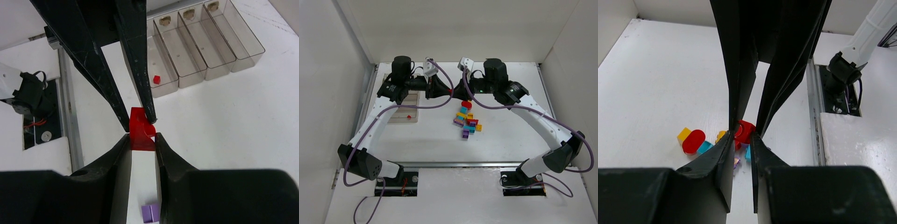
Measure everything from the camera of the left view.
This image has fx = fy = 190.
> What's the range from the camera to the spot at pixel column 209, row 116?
approx. 48.3 centimeters
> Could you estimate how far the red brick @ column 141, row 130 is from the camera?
approx. 13.4 centimeters
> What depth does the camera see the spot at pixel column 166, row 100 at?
approx. 51.6 centimeters
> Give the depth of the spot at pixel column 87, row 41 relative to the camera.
approx. 10.3 centimeters
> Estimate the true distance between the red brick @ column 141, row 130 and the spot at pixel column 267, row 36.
approx. 61.0 centimeters
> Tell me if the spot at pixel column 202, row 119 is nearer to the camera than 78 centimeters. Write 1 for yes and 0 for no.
1
